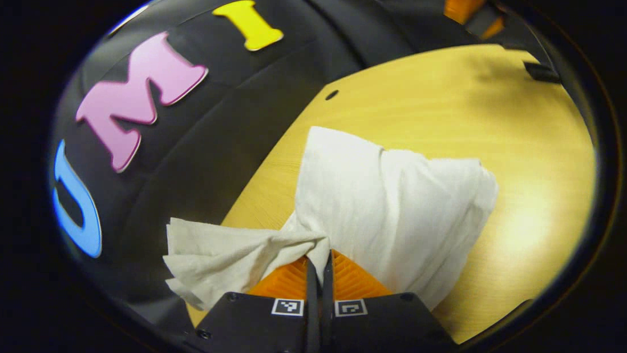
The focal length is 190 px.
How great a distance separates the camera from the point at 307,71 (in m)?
0.608

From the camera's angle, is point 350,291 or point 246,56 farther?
point 246,56

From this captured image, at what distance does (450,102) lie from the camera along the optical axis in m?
0.211

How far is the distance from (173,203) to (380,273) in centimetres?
52.5

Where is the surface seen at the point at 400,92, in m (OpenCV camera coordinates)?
(0.183, -0.199, 0.316)

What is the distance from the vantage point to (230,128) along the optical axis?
1.559ft

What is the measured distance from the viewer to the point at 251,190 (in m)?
0.495

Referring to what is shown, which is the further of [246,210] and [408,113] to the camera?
[246,210]

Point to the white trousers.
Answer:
(391, 201)

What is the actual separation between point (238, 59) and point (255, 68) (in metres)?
0.070

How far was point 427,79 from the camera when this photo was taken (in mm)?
283

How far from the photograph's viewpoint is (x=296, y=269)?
108 mm

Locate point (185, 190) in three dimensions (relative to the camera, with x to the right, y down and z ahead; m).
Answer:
(-0.358, 0.048, 0.419)

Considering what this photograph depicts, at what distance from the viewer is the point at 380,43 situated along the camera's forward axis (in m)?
0.523

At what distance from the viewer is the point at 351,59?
64.6 cm

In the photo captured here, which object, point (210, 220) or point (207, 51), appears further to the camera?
point (210, 220)

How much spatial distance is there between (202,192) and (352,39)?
2.887ft

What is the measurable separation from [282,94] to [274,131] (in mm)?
153
